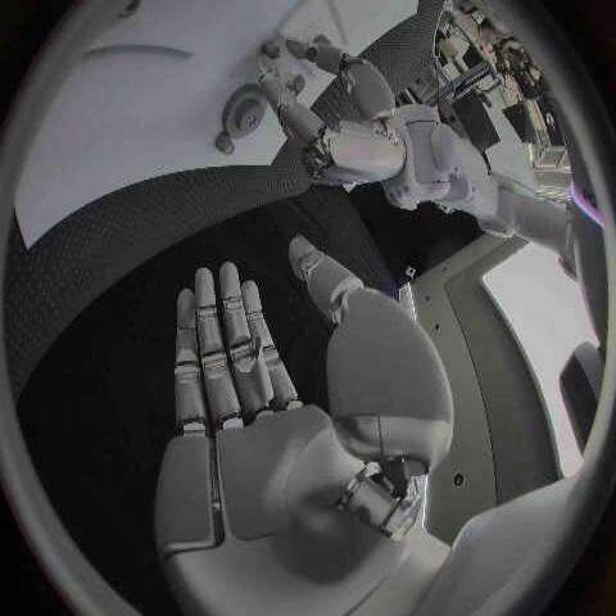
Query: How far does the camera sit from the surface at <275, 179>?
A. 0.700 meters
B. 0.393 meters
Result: B
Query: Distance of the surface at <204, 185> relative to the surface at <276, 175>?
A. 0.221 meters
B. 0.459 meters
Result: A
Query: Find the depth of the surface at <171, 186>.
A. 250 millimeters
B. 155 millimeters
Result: B
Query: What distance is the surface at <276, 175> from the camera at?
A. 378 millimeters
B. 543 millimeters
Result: A
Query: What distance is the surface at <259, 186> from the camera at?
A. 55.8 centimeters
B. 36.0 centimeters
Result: B
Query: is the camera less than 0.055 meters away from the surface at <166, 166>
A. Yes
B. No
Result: B
